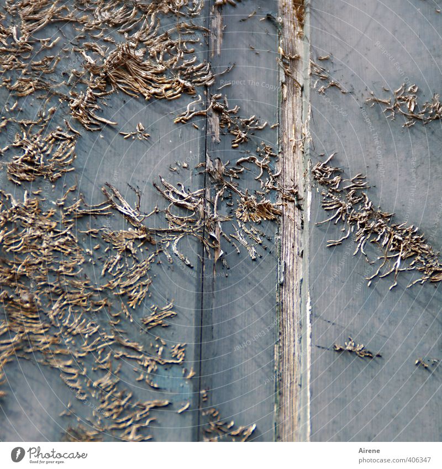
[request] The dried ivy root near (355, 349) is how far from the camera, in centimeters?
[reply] roughly 56.9 centimeters
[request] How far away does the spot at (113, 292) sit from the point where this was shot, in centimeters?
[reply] roughly 56.5 centimeters
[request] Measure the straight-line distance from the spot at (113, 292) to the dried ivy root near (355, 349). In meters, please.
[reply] roughly 0.205 meters
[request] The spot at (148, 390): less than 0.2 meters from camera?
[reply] no
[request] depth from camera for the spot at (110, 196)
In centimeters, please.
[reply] roughly 57.3 centimeters
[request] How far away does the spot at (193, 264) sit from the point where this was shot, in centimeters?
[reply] roughly 57.3 centimeters
